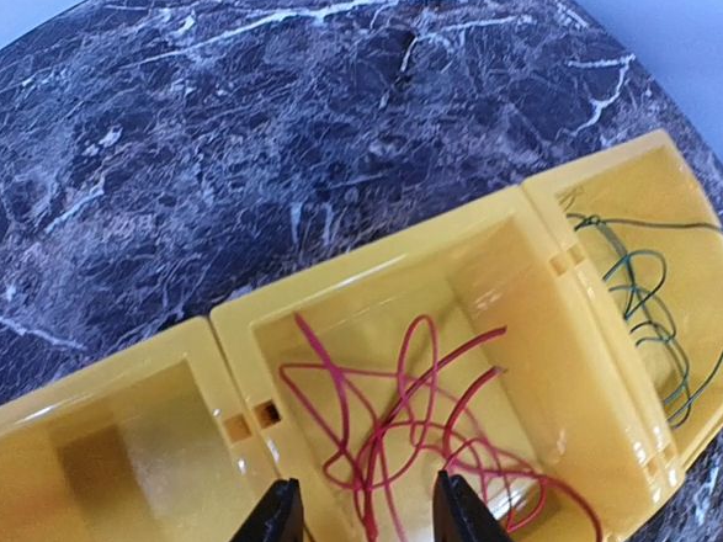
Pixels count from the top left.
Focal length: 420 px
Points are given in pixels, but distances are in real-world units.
The estimated distance from the point at x=368, y=75 to the point at x=90, y=11 is 24.0 cm.
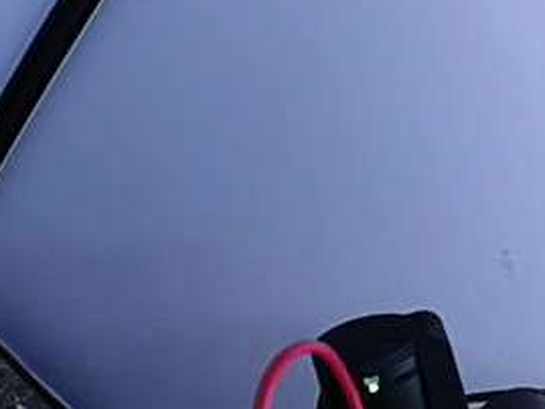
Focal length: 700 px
The estimated distance from the point at x=264, y=92 to the point at x=96, y=280 is 27.9 cm.
